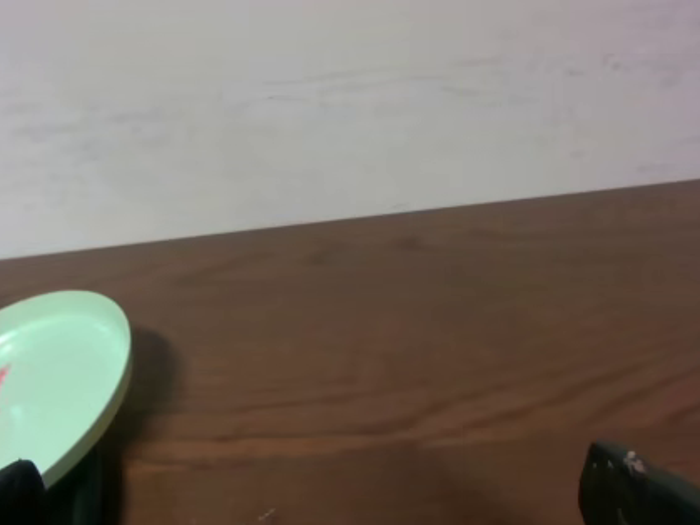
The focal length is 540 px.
To be in line with the plate near <10, 398>, the fingertips should slide 19cm to the left.
Along where the gripper points, the separation between its tips and the plate near <10, 398> is 23cm.
